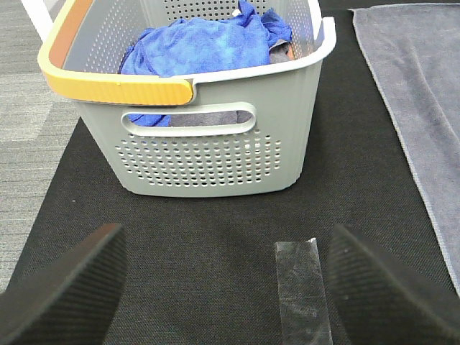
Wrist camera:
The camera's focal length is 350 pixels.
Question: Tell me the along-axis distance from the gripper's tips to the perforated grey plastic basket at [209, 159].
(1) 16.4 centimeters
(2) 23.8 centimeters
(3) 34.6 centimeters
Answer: 2

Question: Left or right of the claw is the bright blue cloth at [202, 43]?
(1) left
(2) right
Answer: 1

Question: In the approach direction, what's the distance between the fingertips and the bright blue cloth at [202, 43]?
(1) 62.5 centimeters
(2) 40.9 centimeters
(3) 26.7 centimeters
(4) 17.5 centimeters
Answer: 2

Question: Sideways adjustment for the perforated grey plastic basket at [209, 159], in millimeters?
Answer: Left: 16 millimeters.

